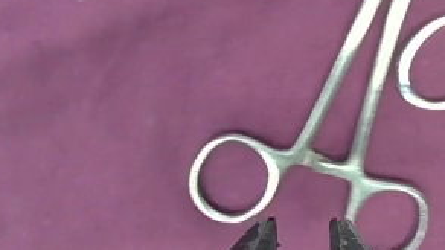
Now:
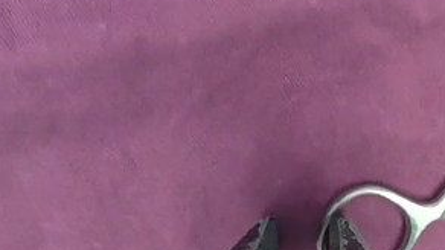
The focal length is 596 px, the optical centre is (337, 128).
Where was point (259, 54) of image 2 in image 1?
[140, 41]
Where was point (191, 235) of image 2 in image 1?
[120, 205]
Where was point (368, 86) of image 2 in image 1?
[236, 56]
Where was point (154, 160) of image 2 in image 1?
[76, 143]
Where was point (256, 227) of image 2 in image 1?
on the gripper
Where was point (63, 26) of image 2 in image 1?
out of view
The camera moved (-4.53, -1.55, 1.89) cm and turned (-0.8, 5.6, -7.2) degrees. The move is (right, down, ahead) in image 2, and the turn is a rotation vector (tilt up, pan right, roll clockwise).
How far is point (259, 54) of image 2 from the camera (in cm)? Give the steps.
Same point in image 1: (140, 41)
Lens distortion: small
With the camera's turn undone = (140, 41) rotated by (0.8, -5.6, 7.2) degrees = (86, 0)
Disparity in x = 86 - 259 = -173 px
Pixels from centre = 86 - 337 = -251 px
Depth = (focal length × move right - pixels from centre × move ahead) / disparity = (596 × (-4.53) - (-251) × 1.89) / (-173) = (-2699.88 - (-474.39)) / (-173) = -2225.49 / (-173) = 12.9 cm
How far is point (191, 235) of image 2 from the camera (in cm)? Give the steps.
Same point in image 1: (120, 205)
Lens distortion: small
With the camera's turn undone = (120, 205) rotated by (0.8, -5.6, 7.2) degrees = (44, 167)
Disparity in x = 44 - 191 = -147 px
Pixels from centre = 44 - 337 = -293 px
Depth = (focal length × move right - pixels from centre × move ahead) / disparity = (596 × (-4.53) - (-293) × 1.89) / (-147) = (-2699.88 - (-553.77)) / (-147) = -2146.11 / (-147) = 14.6 cm
